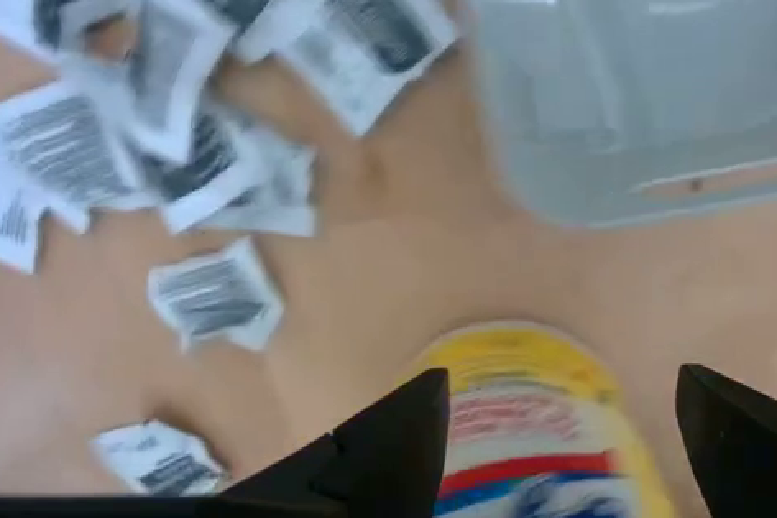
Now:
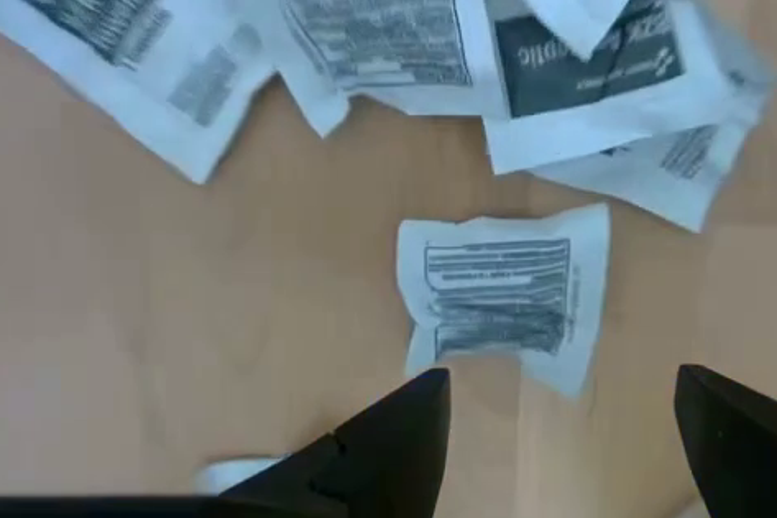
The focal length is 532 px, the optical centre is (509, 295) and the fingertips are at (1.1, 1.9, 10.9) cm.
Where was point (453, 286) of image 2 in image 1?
[182, 300]
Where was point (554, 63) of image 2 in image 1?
[176, 170]
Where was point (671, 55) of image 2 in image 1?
[225, 153]
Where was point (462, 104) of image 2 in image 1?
[142, 201]
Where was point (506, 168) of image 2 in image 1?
[177, 230]
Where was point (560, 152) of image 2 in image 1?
[199, 214]
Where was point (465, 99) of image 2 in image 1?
[142, 198]
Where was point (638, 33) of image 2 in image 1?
[209, 145]
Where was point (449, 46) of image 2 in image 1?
[116, 176]
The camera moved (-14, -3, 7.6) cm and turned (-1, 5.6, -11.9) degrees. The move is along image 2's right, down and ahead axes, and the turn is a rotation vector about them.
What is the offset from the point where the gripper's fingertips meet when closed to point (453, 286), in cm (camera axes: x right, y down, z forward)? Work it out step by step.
In image 1: (182, 300)
Lens distortion: small
With the camera's turn undone = (182, 300) rotated by (1, -5.6, 11.9) degrees = (113, 213)
Shift in x = 113 - 453 = -340 px
Pixels from centre = 113 - 509 = -396 px
Depth = (focal length × move right - pixels from centre × move ahead) / shift = (532 × (-14) - (-396) × 7.6) / (-340) = (-7448 - (-3009.6)) / (-340) = -4438.4 / (-340) = 13.1 cm
Right of the camera = (x - centre x) × depth / focal length = (453 - 509) × 13.1 / 532 = -1.4 cm
Down from the camera = (y - centre y) × depth / focal length = (286 - 295) × 13.1 / 532 = -0.2 cm
From the fingertips = (right, down, depth) - fingertips = (-1.4, -0.2, 13.1) - (1.1, 1.9, 10.9) = (-2.5, -2.1, 2.2) cm
Between the fingers? no
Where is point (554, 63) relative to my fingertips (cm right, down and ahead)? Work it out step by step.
In image 1: (176, 170)
Lens distortion: small
With the camera's turn undone = (176, 170) rotated by (1, -5.6, 11.9) degrees = (134, 75)
Shift in x = 134 - 554 = -420 px
Pixels from centre = 134 - 509 = -375 px
Depth = (focal length × move right - pixels from centre × move ahead) / shift = (532 × (-14) - (-375) × 7.6) / (-420) = (-7448 - (-2850)) / (-420) = -4598 / (-420) = 10.9 cm
Right of the camera = (x - centre x) × depth / focal length = (554 - 509) × 10.9 / 532 = 0.9 cm
Down from the camera = (y - centre y) × depth / focal length = (63 - 295) × 10.9 / 532 = -4.8 cm
From the fingertips = (right, down, depth) - fingertips = (0.9, -4.8, 10.9) - (1.1, 1.9, 10.9) = (-0.2, -6.7, 0.0) cm
Between the fingers? no
